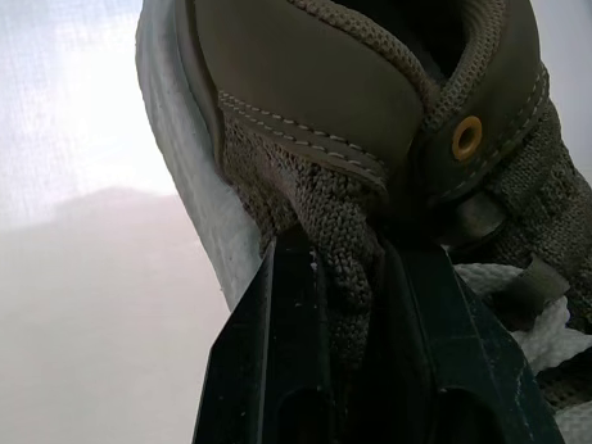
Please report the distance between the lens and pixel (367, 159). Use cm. 7.4 centimetres
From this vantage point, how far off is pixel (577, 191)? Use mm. 96 millimetres
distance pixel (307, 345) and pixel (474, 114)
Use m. 0.046 metres
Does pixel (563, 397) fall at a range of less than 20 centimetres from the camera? yes
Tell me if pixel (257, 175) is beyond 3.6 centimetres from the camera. yes
